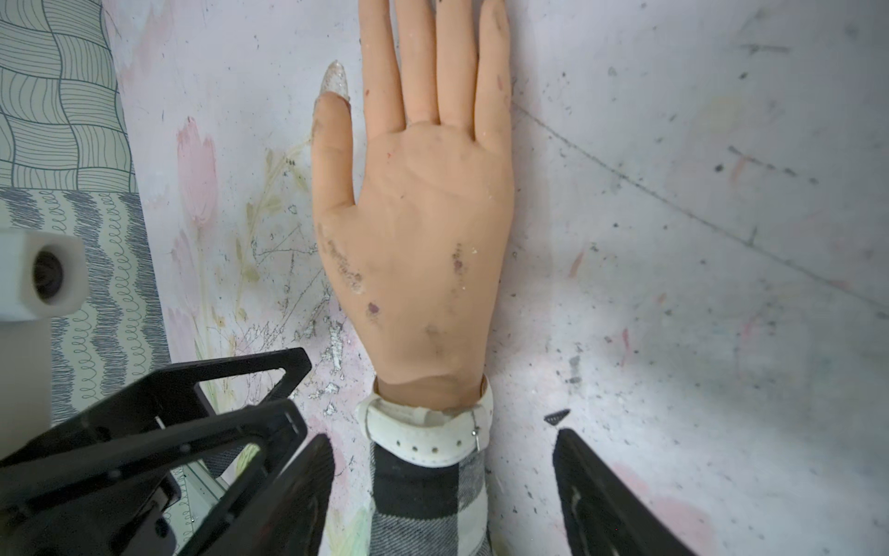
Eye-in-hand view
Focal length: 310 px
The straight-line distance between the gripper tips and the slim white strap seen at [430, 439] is 21 mm.
